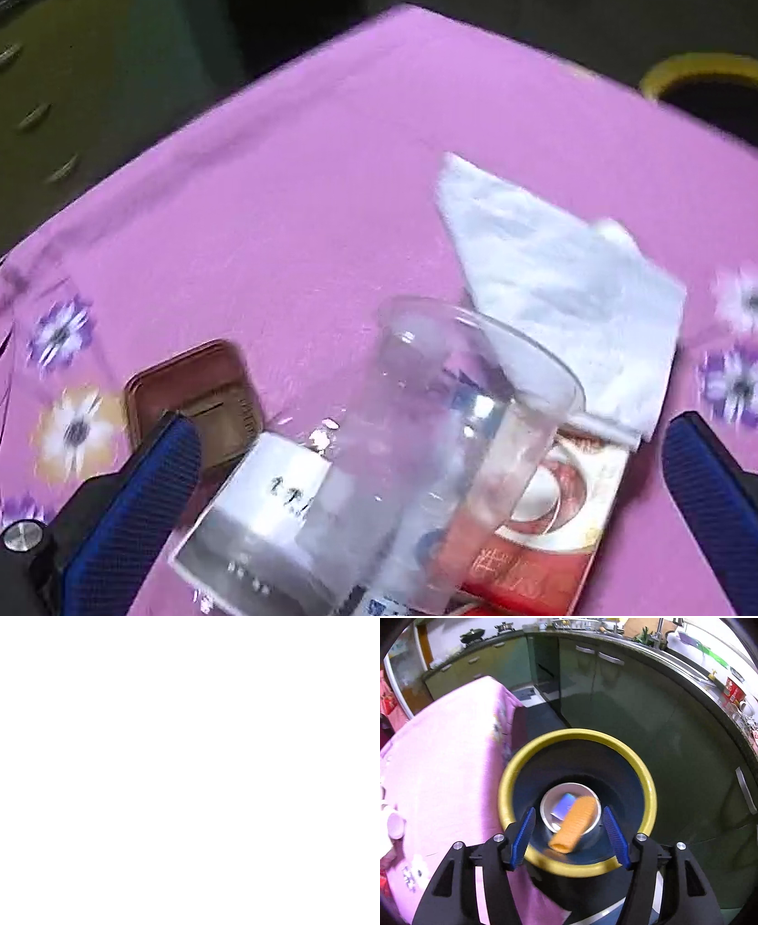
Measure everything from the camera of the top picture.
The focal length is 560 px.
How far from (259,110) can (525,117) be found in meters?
0.22

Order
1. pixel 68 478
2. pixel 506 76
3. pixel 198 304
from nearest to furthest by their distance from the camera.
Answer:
pixel 68 478
pixel 198 304
pixel 506 76

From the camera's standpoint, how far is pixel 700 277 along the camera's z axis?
0.27 m

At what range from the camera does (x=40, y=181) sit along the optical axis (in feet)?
5.07

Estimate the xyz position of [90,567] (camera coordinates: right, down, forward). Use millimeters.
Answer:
(-44, 40, 70)

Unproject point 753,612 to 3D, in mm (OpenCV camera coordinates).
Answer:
(57, 50, 64)

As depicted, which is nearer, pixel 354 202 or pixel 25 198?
pixel 354 202

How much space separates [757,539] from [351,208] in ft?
1.05

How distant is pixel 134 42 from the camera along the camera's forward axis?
157.2cm

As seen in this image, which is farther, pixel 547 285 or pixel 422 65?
pixel 422 65

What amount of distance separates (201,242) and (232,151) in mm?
95

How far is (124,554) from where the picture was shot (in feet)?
0.26

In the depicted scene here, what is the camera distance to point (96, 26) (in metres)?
1.44

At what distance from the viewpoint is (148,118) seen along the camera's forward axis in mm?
1758

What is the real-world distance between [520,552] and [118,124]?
1893 millimetres

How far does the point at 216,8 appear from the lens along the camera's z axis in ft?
4.99

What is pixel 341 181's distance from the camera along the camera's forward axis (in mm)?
382

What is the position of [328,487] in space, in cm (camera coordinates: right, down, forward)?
(-1.9, 6.4, 19.4)

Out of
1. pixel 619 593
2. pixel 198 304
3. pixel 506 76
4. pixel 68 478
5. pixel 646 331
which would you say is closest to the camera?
pixel 619 593

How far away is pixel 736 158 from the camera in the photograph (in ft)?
1.07

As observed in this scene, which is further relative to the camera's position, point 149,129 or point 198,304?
point 149,129

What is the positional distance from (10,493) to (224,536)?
195 mm

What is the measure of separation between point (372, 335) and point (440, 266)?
0.06 meters
